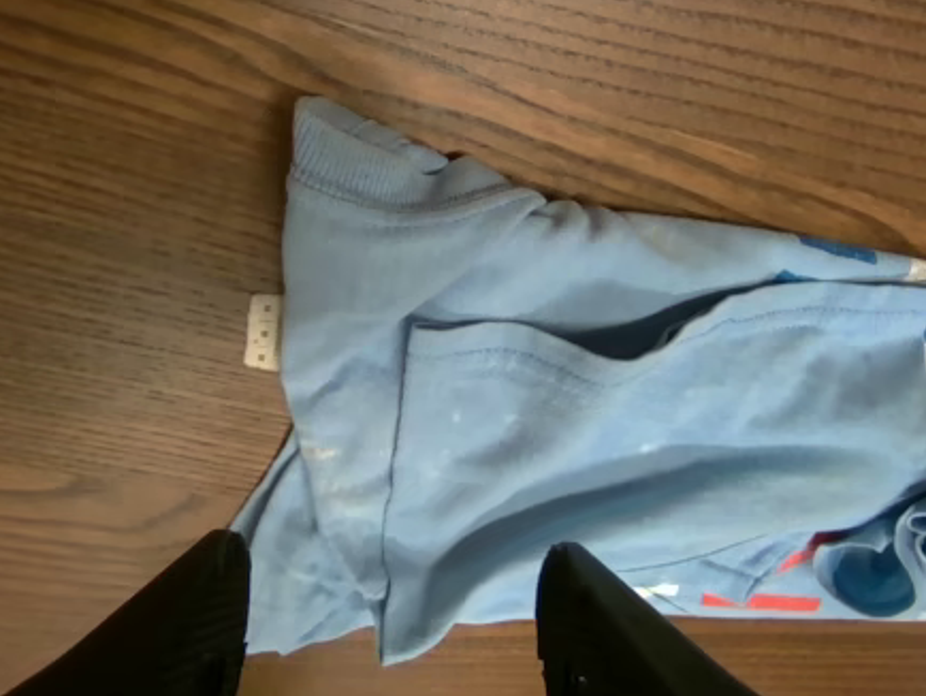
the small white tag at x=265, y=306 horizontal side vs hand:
left
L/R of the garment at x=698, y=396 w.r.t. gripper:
right
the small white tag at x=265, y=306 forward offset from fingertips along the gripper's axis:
0.121 metres
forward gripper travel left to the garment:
0.124 metres
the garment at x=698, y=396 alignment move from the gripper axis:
right: 0.100 metres and down: 0.050 metres
